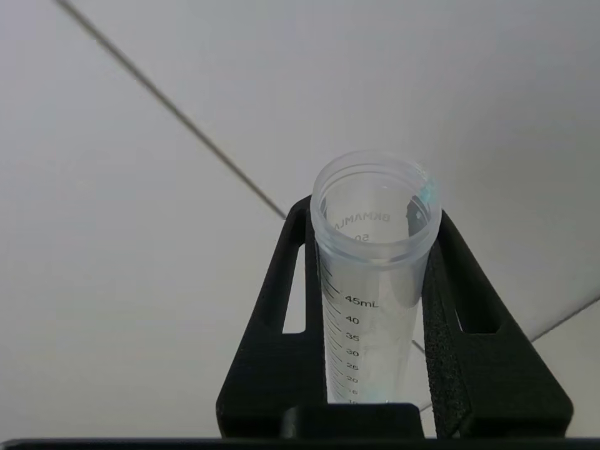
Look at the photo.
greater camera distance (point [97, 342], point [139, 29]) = point [97, 342]
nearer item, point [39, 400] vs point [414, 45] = point [414, 45]
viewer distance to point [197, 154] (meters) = 0.341
